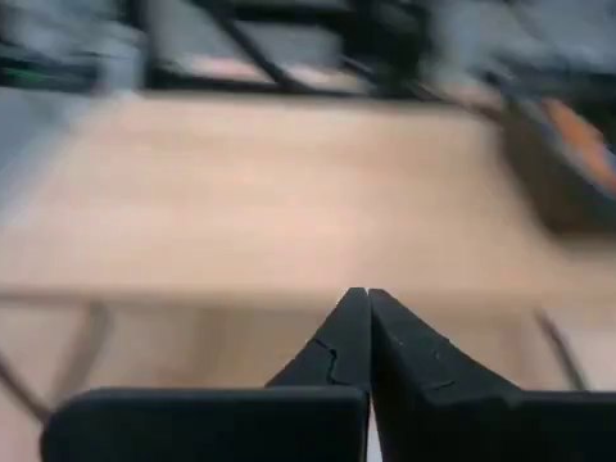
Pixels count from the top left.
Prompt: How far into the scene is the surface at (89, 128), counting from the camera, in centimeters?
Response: The depth is 30.9 centimeters.

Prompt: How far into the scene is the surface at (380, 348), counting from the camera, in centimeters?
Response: The depth is 8.2 centimeters.

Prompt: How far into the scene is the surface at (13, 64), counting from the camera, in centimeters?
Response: The depth is 64.5 centimeters.

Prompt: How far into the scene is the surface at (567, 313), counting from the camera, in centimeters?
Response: The depth is 19.6 centimeters.

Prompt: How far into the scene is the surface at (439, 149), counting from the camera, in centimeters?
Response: The depth is 30.0 centimeters.

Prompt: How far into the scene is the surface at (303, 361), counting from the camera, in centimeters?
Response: The depth is 6.7 centimeters.

